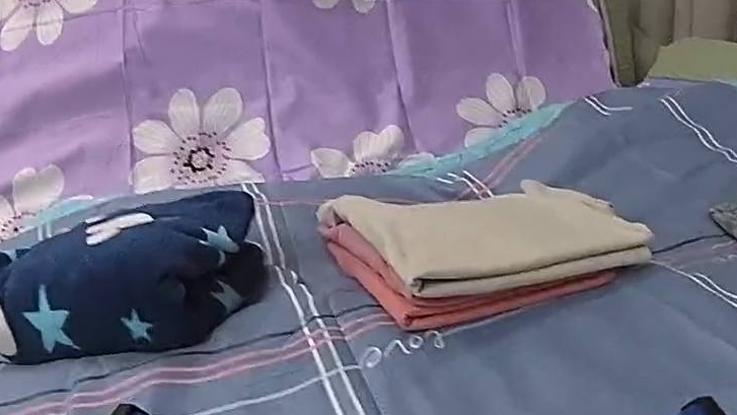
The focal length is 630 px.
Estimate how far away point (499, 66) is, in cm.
121.9
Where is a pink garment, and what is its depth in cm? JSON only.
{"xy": [357, 258], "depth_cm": 58.8}
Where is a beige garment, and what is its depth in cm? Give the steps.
Position in the image: (537, 234)
Opposite edges: (374, 248), (645, 225)
Size in pixels = √((645 − 374)² + (248 − 225)²) = 272 px
Physical size ≈ 23.9 cm
Depth = focal length × physical size / size in pixels = 630 × 23.9 / 272 = 55.4 cm
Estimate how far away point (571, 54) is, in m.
1.271
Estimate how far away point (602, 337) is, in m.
0.445
